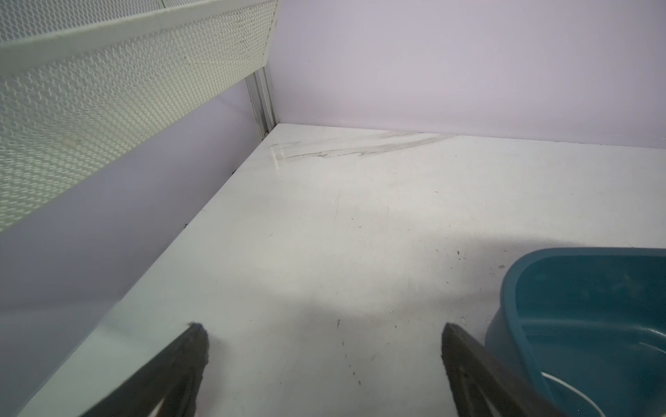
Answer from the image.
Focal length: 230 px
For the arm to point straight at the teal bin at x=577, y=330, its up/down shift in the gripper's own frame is 5.8 cm down.
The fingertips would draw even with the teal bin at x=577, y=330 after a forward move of 4.5 cm.
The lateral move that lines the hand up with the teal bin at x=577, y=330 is 17.5 cm to the right.
